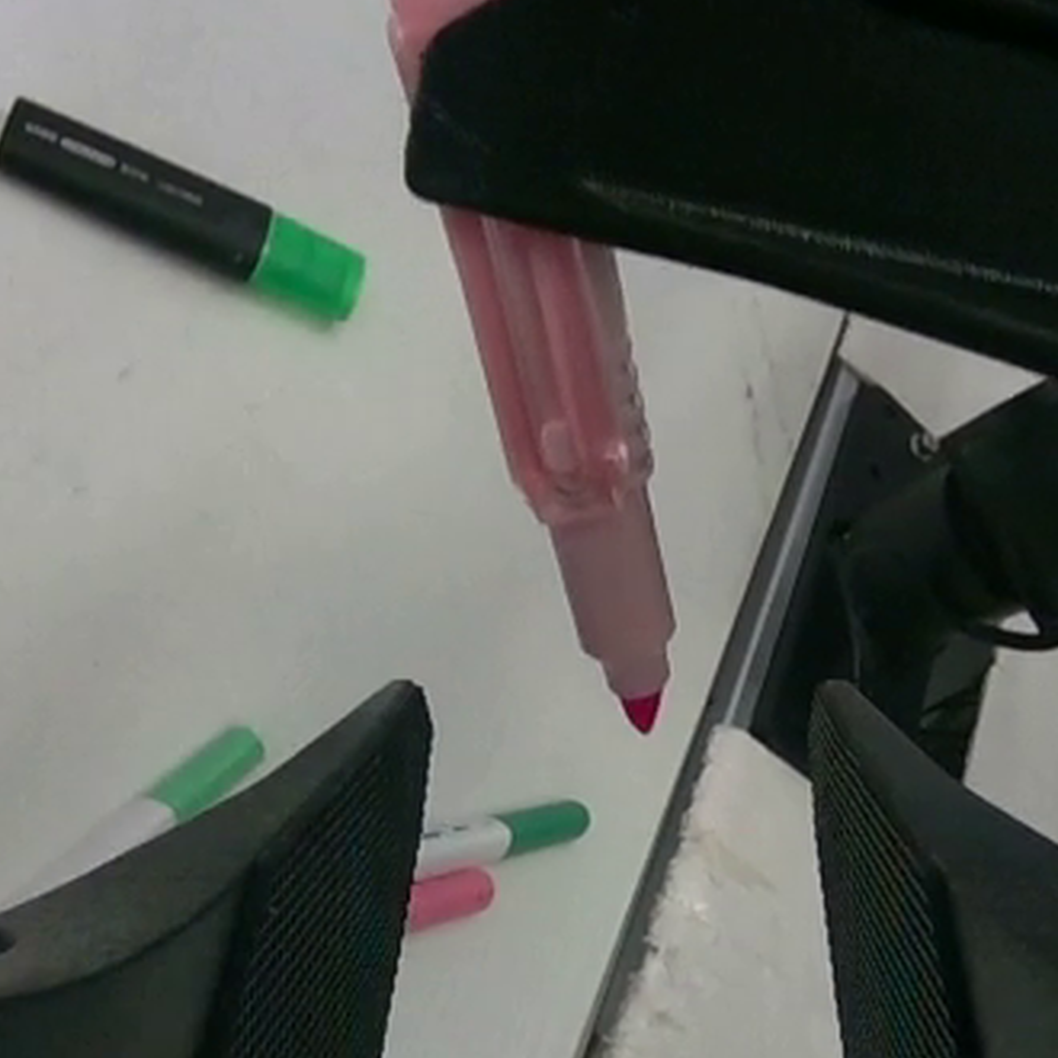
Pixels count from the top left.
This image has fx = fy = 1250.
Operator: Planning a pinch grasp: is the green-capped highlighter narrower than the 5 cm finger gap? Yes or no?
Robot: yes
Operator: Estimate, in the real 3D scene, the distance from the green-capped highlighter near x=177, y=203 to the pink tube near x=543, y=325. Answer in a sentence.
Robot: The straight-line distance between the green-capped highlighter and the pink tube is 29.2 cm.
